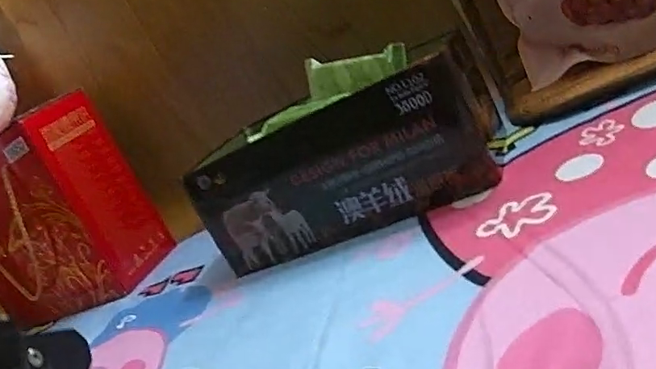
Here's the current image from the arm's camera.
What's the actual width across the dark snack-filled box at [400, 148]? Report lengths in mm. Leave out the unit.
83
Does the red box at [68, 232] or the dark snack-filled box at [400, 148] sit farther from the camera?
red box
